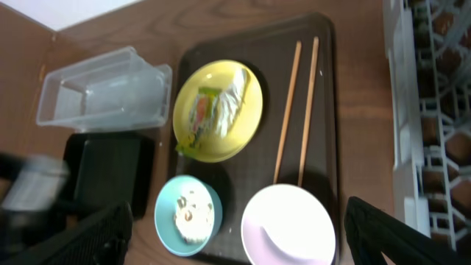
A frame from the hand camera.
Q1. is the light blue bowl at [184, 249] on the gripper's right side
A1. no

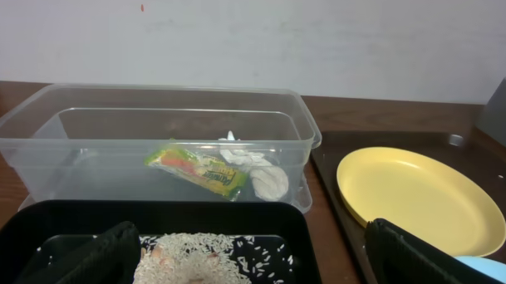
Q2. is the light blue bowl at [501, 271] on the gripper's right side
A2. yes

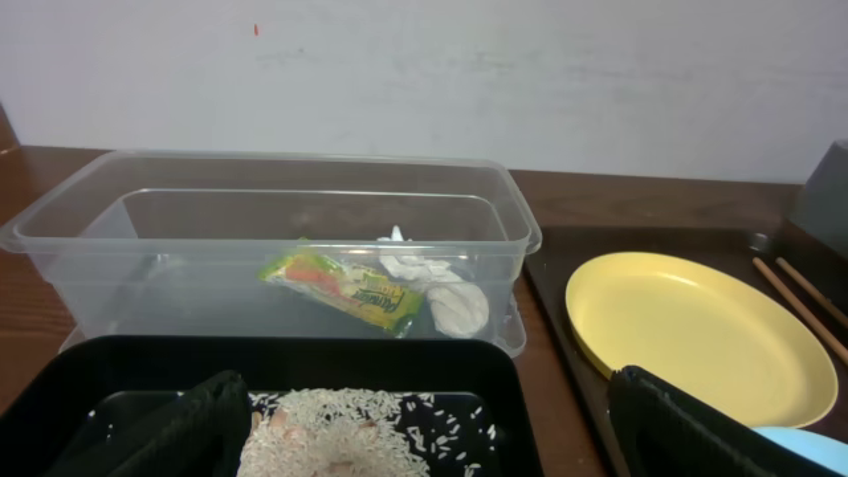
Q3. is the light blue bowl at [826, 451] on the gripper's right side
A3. yes

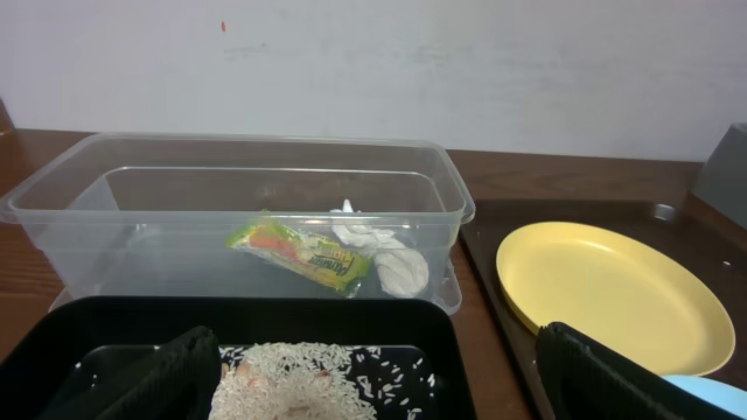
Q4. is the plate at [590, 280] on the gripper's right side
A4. yes

